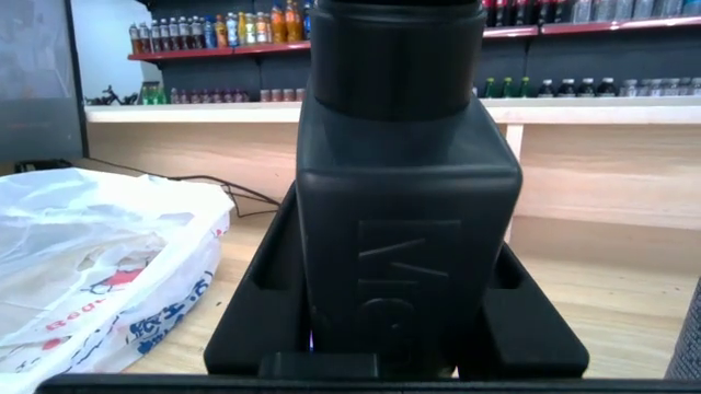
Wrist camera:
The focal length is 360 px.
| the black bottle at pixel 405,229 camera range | 6 cm |
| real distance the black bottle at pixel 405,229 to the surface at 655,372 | 33 cm |
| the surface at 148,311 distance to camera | 30 cm |
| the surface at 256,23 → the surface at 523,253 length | 181 cm |
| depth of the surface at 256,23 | 180 cm |
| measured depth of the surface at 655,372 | 27 cm |
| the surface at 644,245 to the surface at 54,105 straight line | 89 cm |
